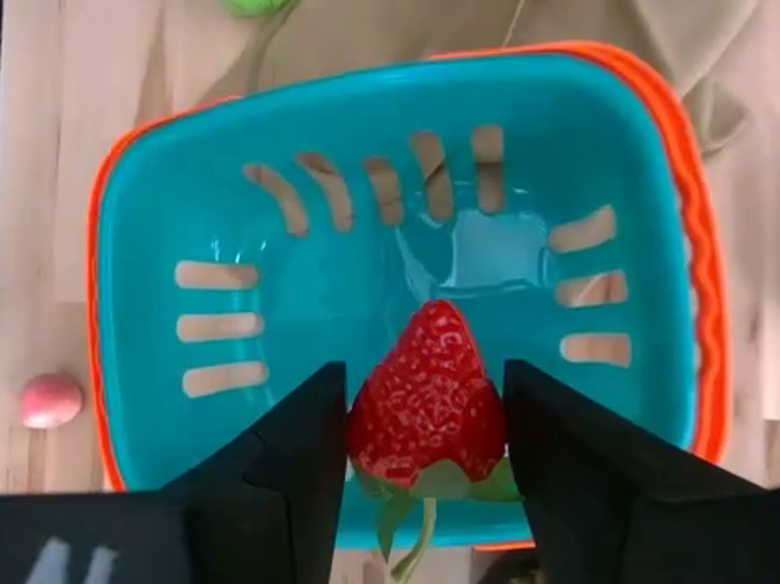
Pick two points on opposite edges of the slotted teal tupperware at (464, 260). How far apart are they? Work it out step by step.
True size ~ 21.8 cm
Opposite edges: (91, 290), (682, 244)
Size in pixels = sqrt((682 - 91)**2 + (290 - 244)**2) = 593 px
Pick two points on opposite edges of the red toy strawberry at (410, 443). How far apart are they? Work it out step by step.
True size ~ 2.9 cm
Opposite edges: (352, 463), (501, 412)
Size in pixels = sqrt((501 - 352)**2 + (463 - 412)**2) = 157 px
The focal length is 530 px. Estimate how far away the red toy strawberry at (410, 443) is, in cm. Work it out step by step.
Depth = focal length * true size / size in pixels = 530 * 2.9 / 157 = 9.8 cm
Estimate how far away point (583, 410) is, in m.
0.08
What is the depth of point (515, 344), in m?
0.26
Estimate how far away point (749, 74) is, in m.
0.24
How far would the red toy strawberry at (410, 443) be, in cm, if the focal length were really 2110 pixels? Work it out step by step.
Depth = focal length * true size / size in pixels = 2110 * 2.9 / 157 = 39.0 cm
